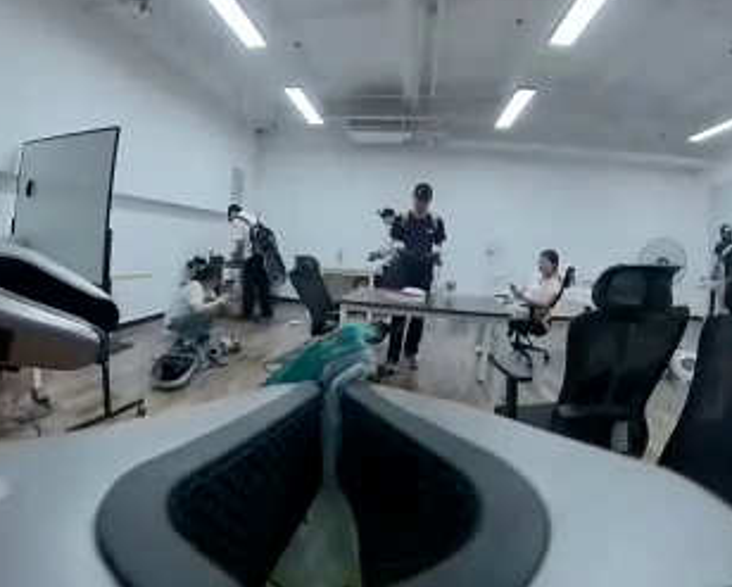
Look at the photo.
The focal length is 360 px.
What is the depth value of pixel x=174, y=129?
[a] 10.64 meters [b] 3.80 meters [c] 6.36 meters
b
How far from the camera would you say pixel x=74, y=255 is?
[a] 0.88 meters [b] 1.80 meters [c] 0.21 meters [d] 0.43 meters
b
In this picture, how far from the camera is pixel x=179, y=281?
[a] 9.33 meters [b] 18.60 meters [c] 2.35 meters [d] 4.68 meters
d
For this image, determine the depth of pixel x=39, y=169.
[a] 7.62 meters [b] 1.86 meters [c] 3.77 meters
b
